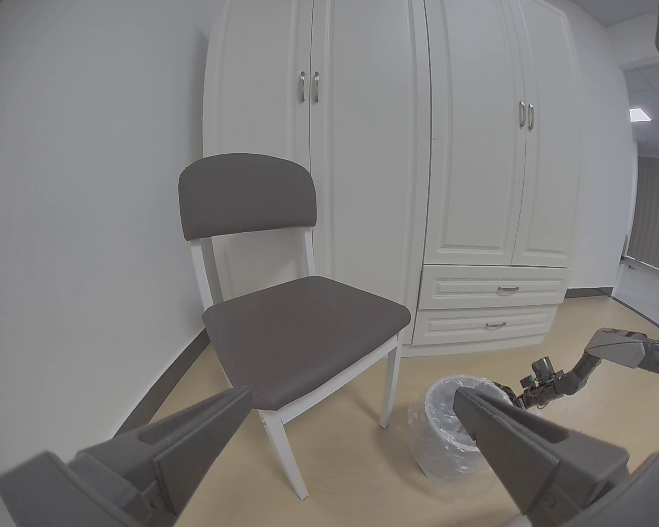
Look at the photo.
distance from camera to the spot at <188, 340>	35.8 in
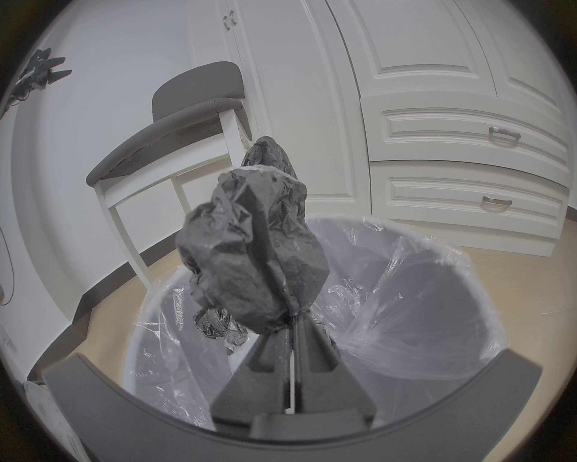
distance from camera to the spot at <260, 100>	19.2 in
